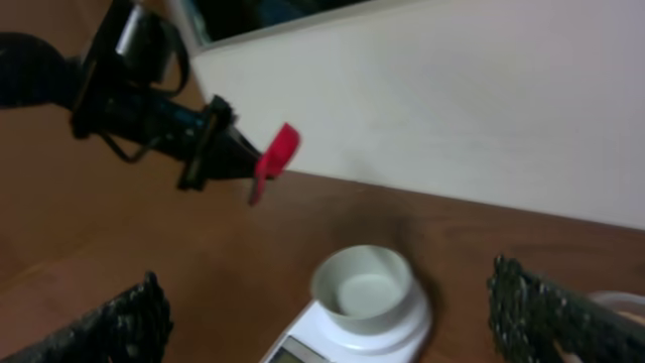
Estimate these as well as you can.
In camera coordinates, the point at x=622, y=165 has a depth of 45.1 cm.
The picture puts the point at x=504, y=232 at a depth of 50.7 cm.
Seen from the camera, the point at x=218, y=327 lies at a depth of 49.3 cm.
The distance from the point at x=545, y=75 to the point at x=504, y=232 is 23.6 cm.
